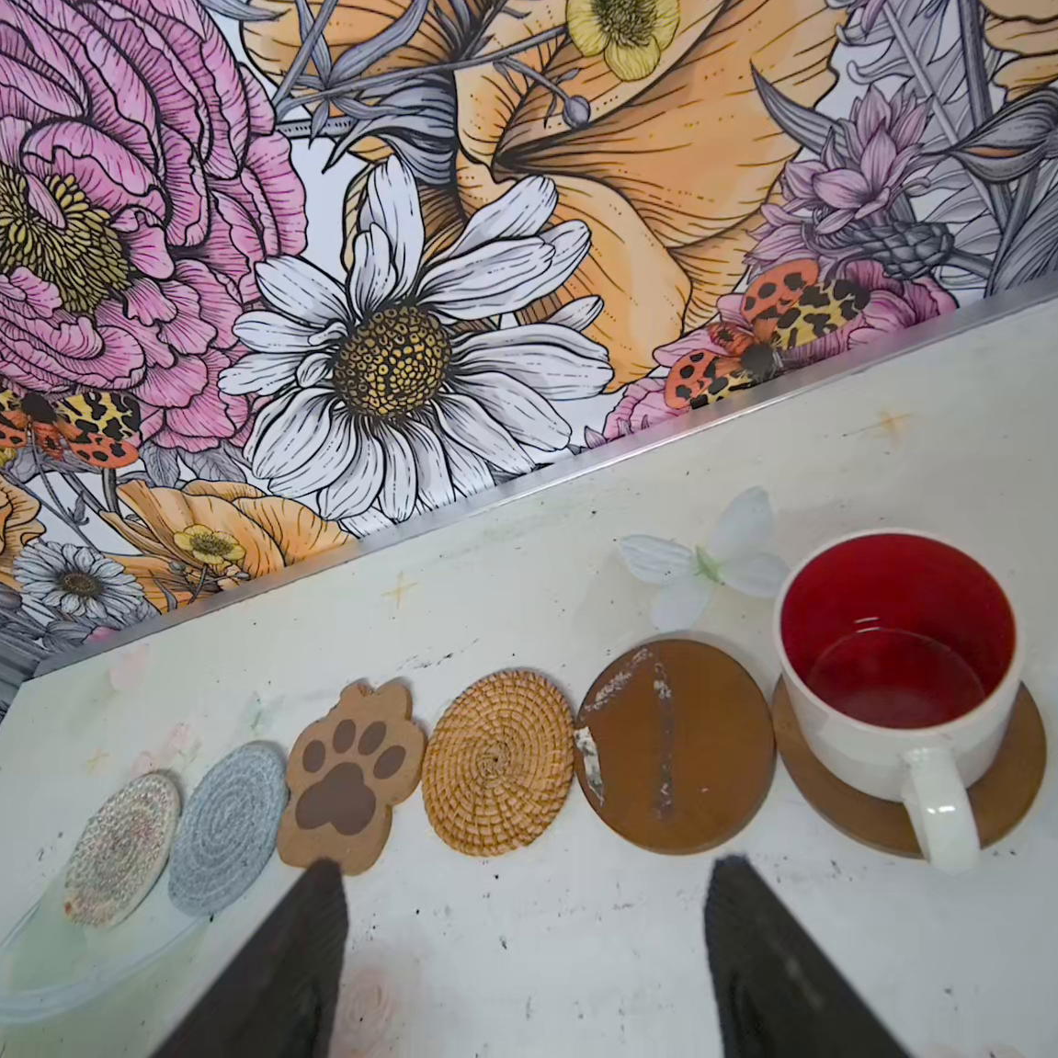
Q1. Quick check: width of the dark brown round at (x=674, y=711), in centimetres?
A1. Close to 10.6 centimetres.

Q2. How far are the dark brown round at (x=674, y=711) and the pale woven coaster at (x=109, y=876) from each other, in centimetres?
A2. That's roughly 44.8 centimetres.

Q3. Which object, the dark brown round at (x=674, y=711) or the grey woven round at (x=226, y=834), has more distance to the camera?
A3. I'd go with the grey woven round.

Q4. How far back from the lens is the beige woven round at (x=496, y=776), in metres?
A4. It's roughly 0.376 metres from the lens.

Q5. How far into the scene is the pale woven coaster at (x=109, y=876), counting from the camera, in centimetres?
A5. The camera is 47.3 centimetres from the pale woven coaster at (x=109, y=876).

